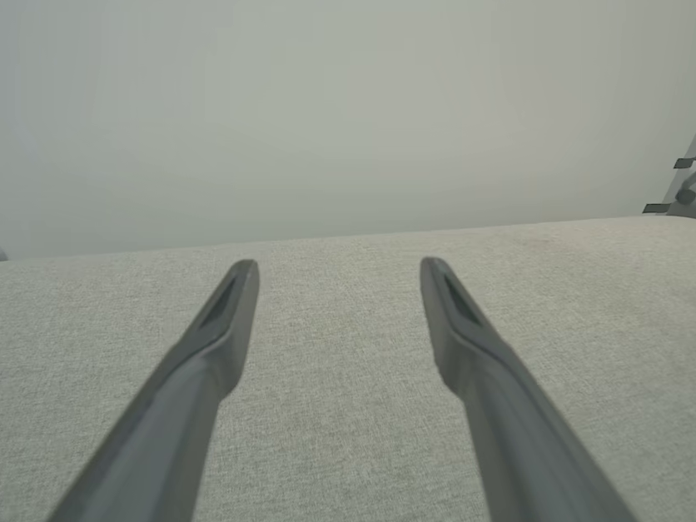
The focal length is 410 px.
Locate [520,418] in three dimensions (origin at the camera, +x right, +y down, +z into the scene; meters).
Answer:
(0.028, 0.026, 0.069)

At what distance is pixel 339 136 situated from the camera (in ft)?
1.774

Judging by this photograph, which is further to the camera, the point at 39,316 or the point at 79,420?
the point at 39,316

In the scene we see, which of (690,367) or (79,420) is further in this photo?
(690,367)

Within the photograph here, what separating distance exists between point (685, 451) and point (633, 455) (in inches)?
1.29

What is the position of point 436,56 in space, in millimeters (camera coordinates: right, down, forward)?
(112, -260, 510)

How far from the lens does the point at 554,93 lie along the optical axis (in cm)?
57.3

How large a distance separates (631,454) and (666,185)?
2.217 feet

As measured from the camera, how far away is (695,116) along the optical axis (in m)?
0.648

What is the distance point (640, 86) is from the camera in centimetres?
59.5

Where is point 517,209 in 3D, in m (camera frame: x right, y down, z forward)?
(0.274, -0.085, 0.674)

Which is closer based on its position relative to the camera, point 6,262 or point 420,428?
point 420,428

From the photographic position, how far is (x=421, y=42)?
49.7 centimetres

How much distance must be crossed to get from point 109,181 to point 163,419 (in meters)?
0.540

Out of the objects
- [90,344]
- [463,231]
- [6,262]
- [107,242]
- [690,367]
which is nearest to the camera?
[90,344]

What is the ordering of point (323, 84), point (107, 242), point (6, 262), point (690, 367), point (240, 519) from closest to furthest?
point (240, 519) < point (690, 367) < point (6, 262) < point (323, 84) < point (107, 242)

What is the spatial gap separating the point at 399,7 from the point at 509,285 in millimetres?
351

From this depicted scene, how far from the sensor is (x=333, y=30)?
0.468m

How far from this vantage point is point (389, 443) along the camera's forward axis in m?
0.212

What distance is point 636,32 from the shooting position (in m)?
0.549

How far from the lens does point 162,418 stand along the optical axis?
66mm

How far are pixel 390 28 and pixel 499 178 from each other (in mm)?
281

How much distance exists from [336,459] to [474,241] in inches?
11.21
